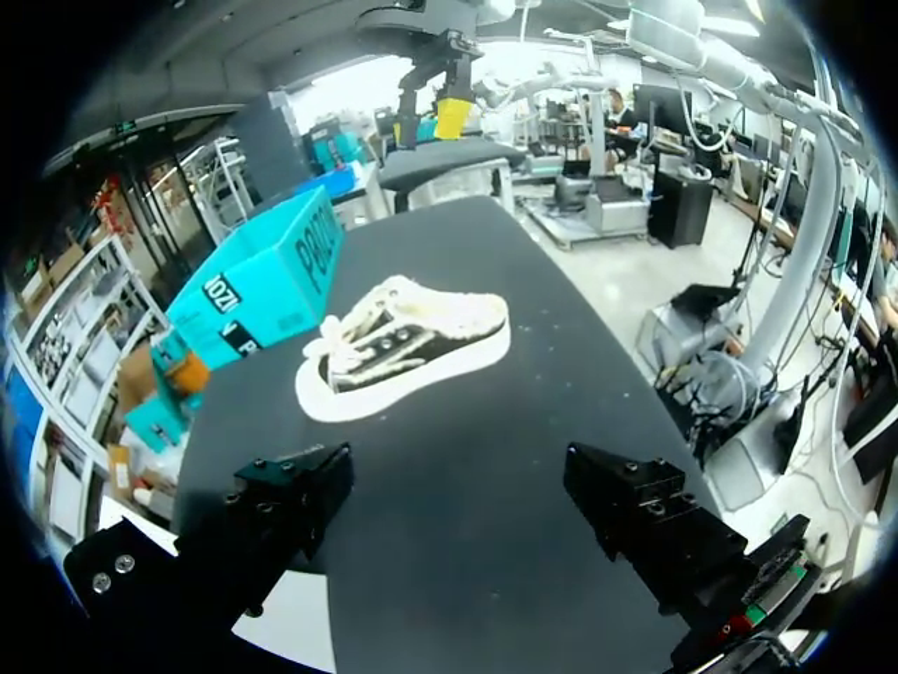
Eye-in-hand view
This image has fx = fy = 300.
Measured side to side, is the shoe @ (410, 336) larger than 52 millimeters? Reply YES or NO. YES
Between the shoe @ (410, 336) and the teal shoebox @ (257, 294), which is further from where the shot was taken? the teal shoebox
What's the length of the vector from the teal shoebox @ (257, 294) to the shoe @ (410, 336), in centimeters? 29.1 centimeters
